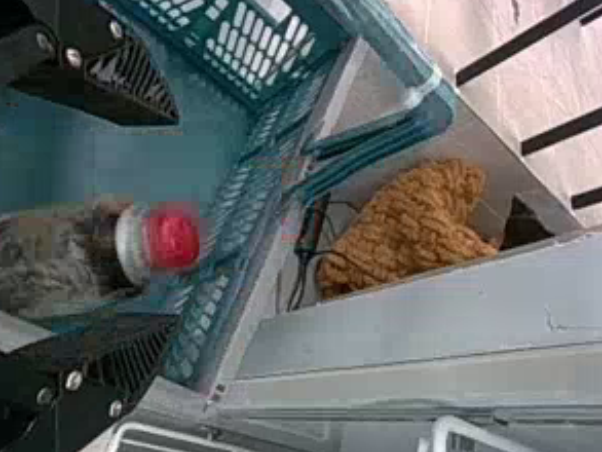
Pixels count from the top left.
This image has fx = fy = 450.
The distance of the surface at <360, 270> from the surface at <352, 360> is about eighty-four centimetres.
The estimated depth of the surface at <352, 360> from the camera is twenty-four centimetres.
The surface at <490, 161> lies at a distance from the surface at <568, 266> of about one hundred one centimetres.
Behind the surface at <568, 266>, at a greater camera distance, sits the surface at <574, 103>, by one hundred thirty-one centimetres.
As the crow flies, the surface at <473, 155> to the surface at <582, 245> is ninety-nine centimetres.
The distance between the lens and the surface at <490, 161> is one hundred nine centimetres.
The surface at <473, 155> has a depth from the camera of one hundred eight centimetres.
